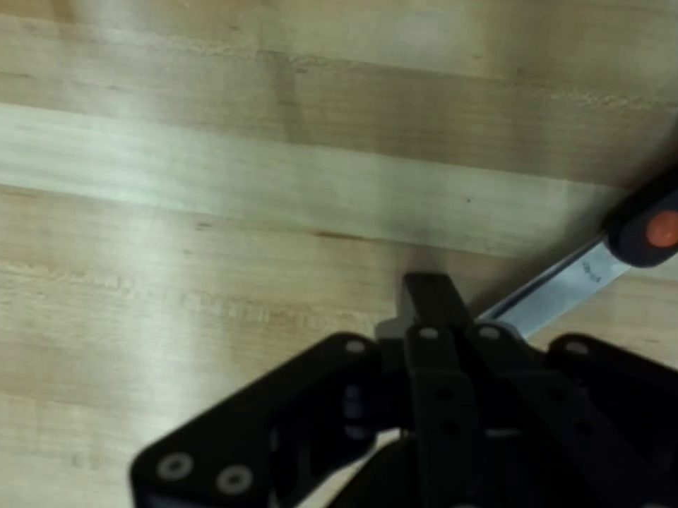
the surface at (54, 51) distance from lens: 160 millimeters
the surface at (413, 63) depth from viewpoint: 154 millimeters
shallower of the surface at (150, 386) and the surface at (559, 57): the surface at (559, 57)
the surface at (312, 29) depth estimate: 154 millimeters
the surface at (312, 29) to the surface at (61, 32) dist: 77 millimeters
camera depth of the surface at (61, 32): 159 millimeters
